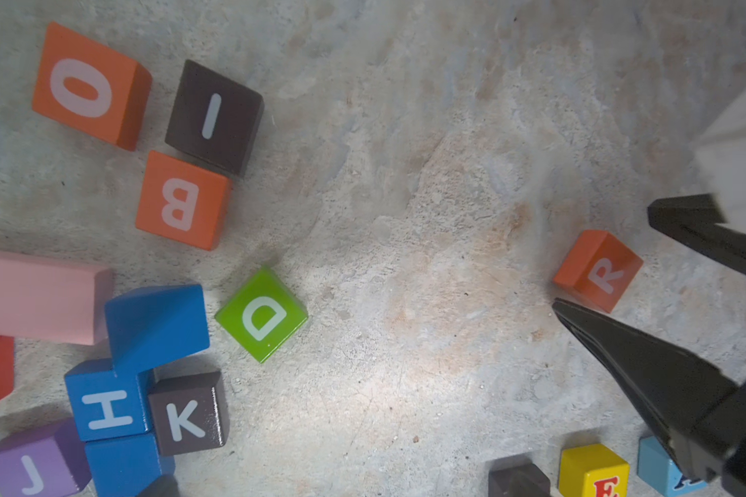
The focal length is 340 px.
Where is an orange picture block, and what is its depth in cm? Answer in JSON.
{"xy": [600, 265], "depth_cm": 17.1}
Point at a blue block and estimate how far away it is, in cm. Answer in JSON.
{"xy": [108, 396], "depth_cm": 14.4}
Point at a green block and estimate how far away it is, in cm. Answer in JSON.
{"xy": [263, 316], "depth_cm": 14.7}
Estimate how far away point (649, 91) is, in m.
0.17
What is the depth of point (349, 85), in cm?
14.6
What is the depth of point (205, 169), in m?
0.13
